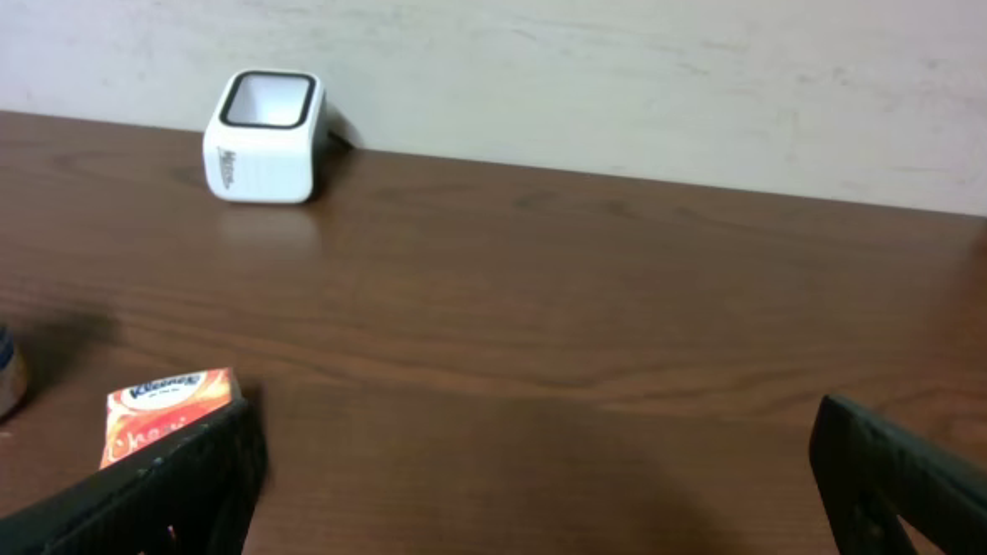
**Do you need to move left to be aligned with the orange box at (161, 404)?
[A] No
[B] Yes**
B

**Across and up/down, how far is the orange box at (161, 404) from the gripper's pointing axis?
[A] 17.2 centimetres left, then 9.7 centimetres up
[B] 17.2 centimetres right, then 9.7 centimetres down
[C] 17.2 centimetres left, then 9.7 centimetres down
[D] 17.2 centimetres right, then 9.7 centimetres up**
C

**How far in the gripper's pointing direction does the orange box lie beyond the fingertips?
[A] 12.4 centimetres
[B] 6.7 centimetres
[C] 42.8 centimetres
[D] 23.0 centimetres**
A

